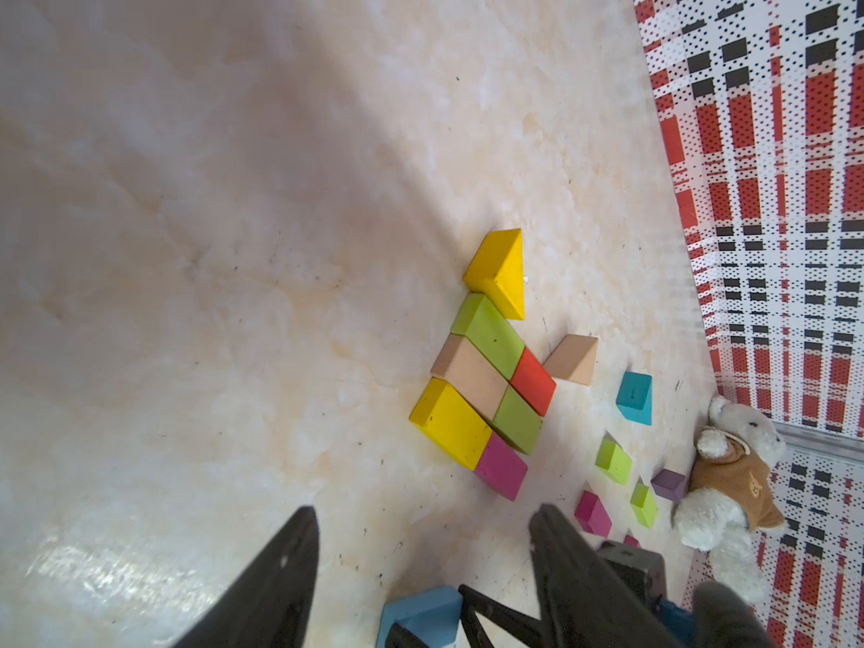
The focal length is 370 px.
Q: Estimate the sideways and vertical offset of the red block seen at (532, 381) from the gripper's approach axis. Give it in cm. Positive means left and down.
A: [-8.4, 8.1]
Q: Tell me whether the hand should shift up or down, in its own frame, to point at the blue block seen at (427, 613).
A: down
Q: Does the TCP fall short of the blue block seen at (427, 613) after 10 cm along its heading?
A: nope
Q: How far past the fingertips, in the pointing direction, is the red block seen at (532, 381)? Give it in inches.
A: 6.8
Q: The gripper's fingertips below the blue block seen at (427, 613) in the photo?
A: nope
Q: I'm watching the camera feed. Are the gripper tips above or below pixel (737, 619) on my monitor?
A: above
